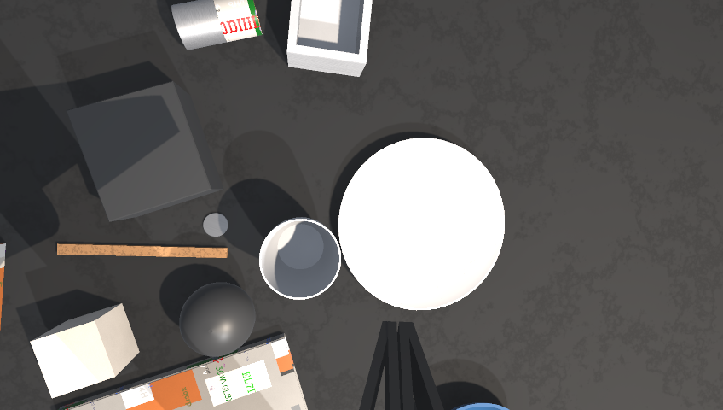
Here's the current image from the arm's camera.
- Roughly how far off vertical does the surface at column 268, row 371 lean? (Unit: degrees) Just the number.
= 90
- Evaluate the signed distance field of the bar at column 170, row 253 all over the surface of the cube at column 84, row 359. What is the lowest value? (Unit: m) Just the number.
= 0.04
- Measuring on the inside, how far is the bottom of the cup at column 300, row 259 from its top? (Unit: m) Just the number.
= 0.06
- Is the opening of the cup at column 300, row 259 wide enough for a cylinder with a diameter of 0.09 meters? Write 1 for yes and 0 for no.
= 0
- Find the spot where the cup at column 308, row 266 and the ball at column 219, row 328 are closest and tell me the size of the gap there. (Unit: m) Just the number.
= 0.03
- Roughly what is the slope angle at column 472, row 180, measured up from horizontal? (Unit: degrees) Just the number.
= 29
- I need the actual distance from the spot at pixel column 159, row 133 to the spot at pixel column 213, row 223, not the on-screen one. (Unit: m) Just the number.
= 0.09
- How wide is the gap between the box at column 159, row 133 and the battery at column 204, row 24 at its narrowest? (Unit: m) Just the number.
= 0.03
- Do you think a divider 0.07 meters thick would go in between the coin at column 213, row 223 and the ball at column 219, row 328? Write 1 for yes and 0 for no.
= 0
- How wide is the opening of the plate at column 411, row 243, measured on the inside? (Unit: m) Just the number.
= 0.15
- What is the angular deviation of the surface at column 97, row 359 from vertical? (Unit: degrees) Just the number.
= 90
